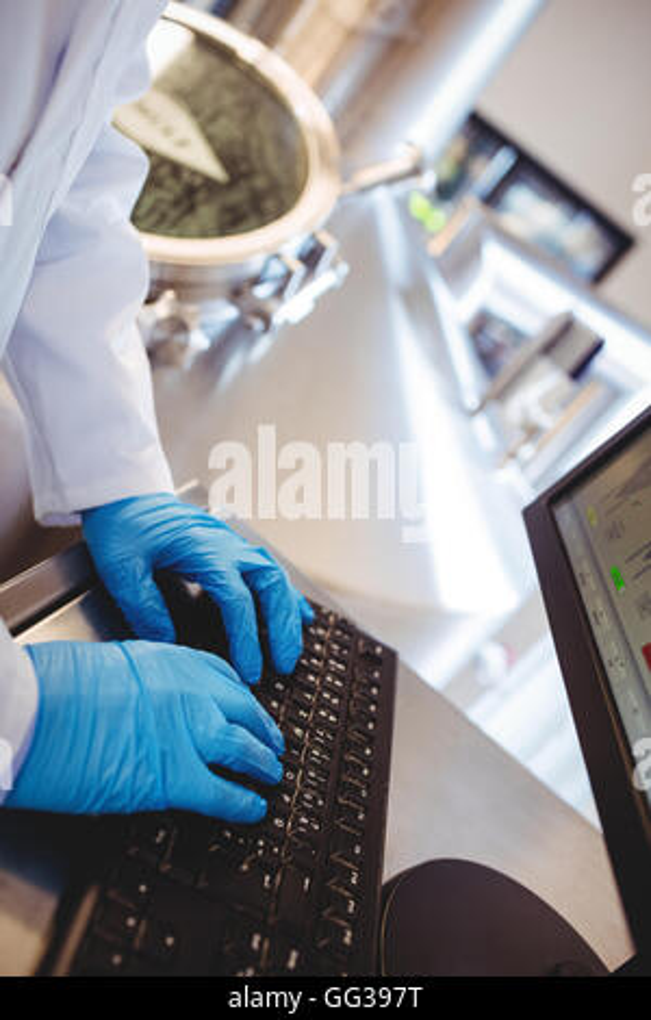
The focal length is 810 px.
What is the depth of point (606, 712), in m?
0.520
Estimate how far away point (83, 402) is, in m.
0.679
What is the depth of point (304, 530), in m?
0.783
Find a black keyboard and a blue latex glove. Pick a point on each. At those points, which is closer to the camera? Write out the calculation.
Black keyboard: at (276, 858), depth ≈ 46.7 cm
Blue latex glove: at (200, 563), depth ≈ 62.6 cm
Depths: 46.7 < 62.6
Answer: black keyboard
